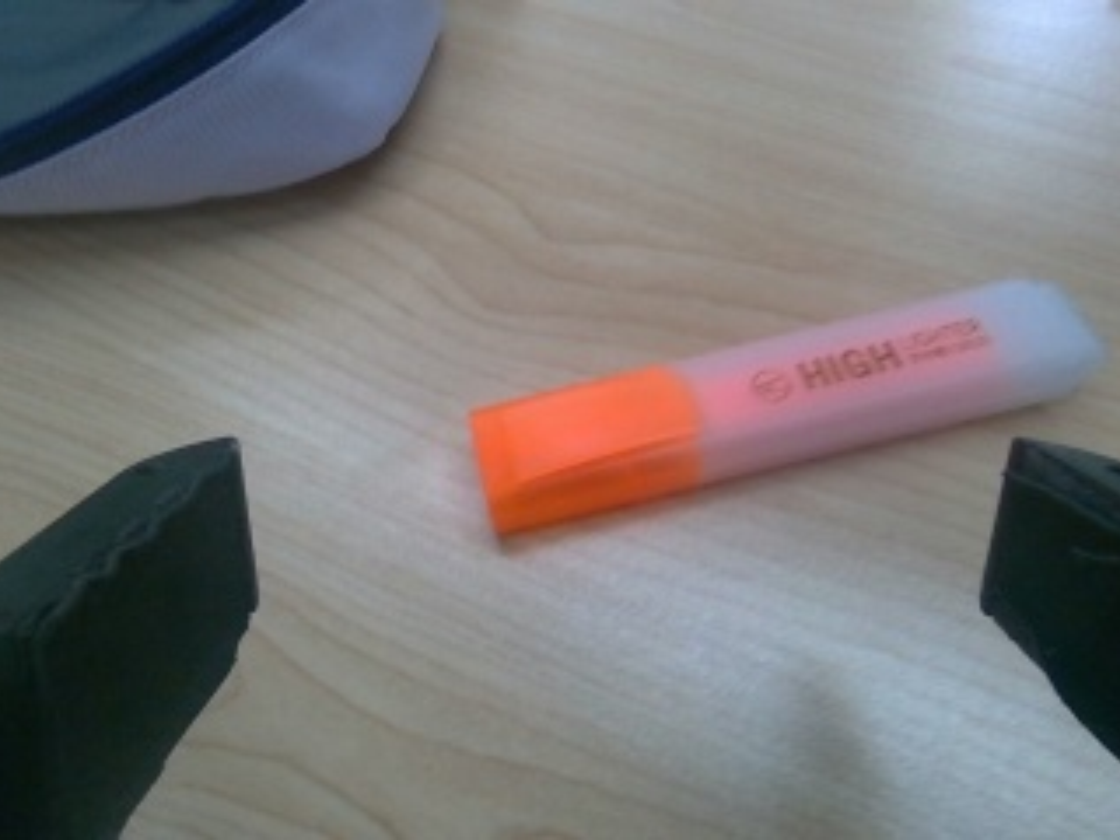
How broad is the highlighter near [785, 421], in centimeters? roughly 2.3 centimeters
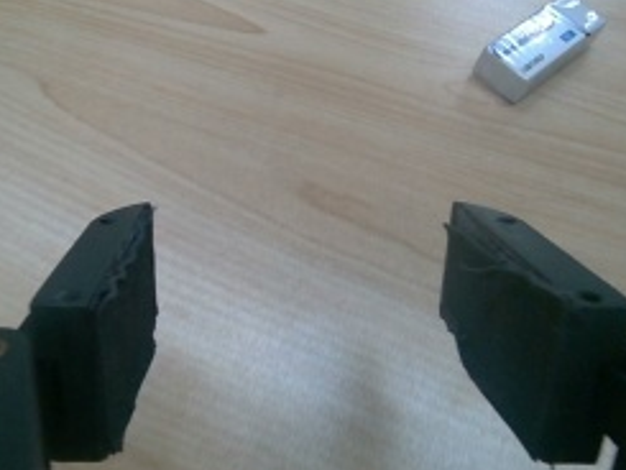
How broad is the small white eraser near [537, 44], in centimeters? roughly 1.9 centimeters
